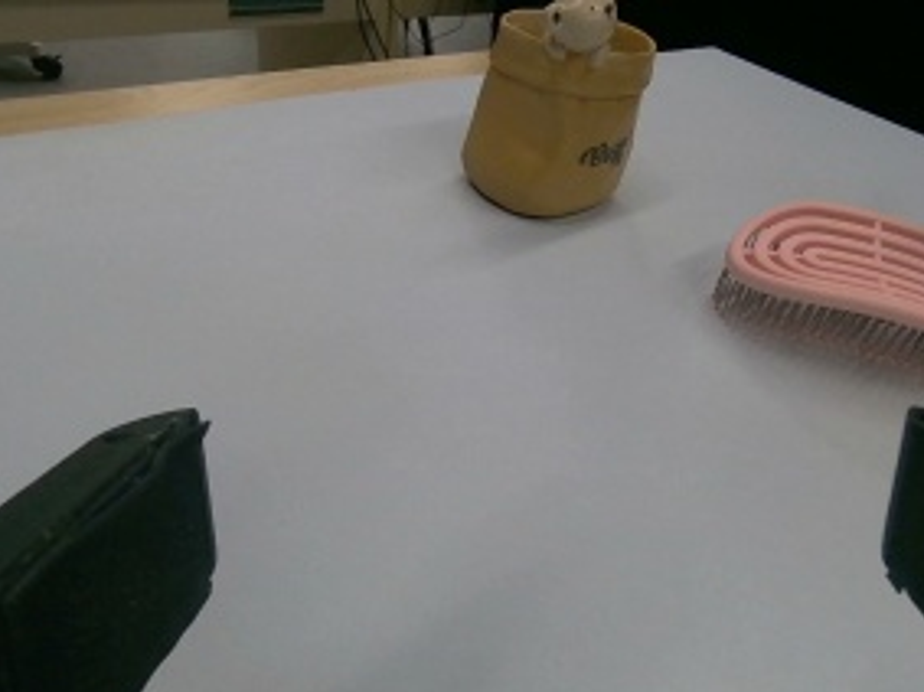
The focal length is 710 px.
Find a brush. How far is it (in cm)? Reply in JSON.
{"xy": [840, 279], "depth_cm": 27.7}
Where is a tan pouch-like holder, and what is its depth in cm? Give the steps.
Pixel: (546, 141)
Endpoints: (481, 94), (632, 135)
Size in pixels = sqrt((632 - 481)^2 + (135 - 94)^2) = 156 px
Actual size: about 7.4 cm
Distance = focal length * actual size / size in pixels = 710 * 7.4 / 156 = 33.7 cm
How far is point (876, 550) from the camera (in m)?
0.22
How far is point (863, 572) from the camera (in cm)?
20.8
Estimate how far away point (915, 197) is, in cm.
45.1
